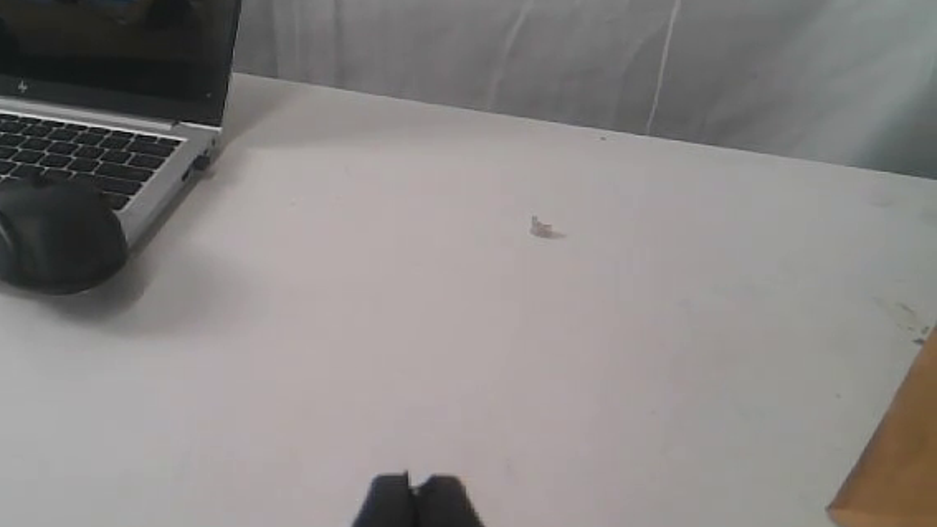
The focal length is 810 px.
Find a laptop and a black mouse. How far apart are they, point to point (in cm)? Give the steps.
Laptop: pixel (47, 106), depth ≈ 60.4 cm
Black mouse: pixel (50, 235), depth ≈ 42.1 cm
Gap across the image ≈ 13.9 cm
Depth gap = 60.4 - 42.1 = 18.3 cm
Total distance = √(gap across the image² + depth gap²) = √(13.9² + 18.3²) = 23.0 cm
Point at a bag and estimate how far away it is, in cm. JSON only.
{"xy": [896, 521], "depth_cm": 34.0}
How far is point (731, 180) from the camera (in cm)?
64.3
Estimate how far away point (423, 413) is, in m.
0.402
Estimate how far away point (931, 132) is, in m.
0.744
